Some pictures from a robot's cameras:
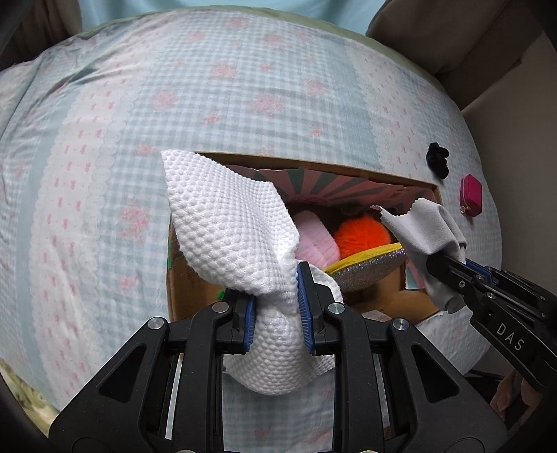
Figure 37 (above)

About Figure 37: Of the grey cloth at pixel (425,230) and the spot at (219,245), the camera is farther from the grey cloth at pixel (425,230).
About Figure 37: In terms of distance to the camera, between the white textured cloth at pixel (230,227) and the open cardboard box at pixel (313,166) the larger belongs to the open cardboard box.
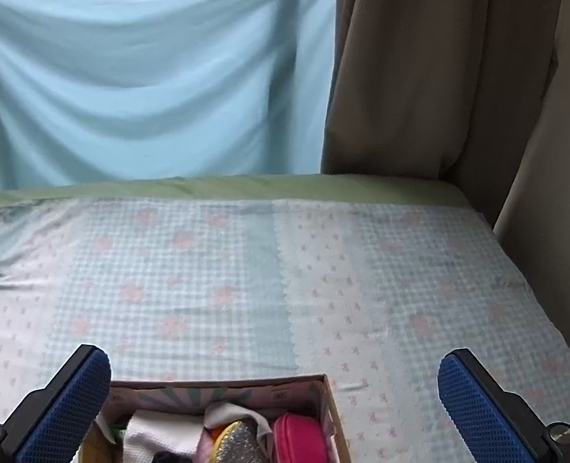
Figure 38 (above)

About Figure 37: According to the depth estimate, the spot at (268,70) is 34cm from the camera.
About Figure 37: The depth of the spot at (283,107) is 32cm.
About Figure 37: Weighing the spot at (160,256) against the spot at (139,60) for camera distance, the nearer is the spot at (160,256).
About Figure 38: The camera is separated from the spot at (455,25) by 74cm.
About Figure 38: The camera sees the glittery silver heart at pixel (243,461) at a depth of 42cm.
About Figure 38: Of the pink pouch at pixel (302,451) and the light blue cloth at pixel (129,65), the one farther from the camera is the light blue cloth.
